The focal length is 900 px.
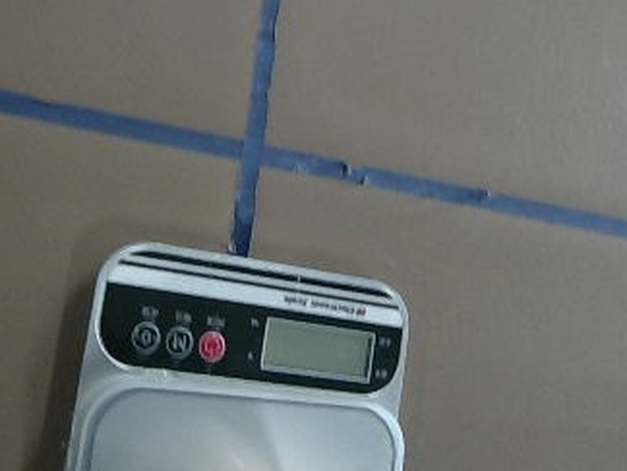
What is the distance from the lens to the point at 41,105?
386mm

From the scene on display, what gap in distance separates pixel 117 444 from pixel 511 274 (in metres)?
0.223

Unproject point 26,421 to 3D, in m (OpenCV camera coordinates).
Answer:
(-0.121, 0.078, 0.385)

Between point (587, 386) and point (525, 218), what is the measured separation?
0.099 metres

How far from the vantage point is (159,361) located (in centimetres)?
38.1

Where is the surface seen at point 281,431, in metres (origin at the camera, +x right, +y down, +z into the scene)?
(-0.014, 0.085, 0.400)

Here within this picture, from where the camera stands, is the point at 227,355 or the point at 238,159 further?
the point at 238,159

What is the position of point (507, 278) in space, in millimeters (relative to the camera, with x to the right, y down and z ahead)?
(103, 22, 479)

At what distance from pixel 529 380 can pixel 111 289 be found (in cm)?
23.2

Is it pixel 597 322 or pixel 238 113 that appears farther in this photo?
pixel 597 322

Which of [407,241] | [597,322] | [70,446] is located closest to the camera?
[70,446]

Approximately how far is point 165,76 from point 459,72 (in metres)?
0.157

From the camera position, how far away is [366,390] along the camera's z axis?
41.8cm

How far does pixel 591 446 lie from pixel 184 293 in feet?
0.821

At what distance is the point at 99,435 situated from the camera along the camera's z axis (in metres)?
0.372

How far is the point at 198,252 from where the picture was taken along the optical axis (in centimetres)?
39.4

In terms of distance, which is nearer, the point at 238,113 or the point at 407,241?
the point at 238,113

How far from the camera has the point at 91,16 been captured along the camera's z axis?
1.293 feet

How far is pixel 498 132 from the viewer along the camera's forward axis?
1.564ft

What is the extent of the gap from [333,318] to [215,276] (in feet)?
0.195

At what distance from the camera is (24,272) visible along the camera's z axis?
38.4cm

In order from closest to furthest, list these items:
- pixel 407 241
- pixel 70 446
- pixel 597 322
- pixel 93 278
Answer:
pixel 70 446 < pixel 93 278 < pixel 407 241 < pixel 597 322

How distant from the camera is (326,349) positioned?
41.2 centimetres
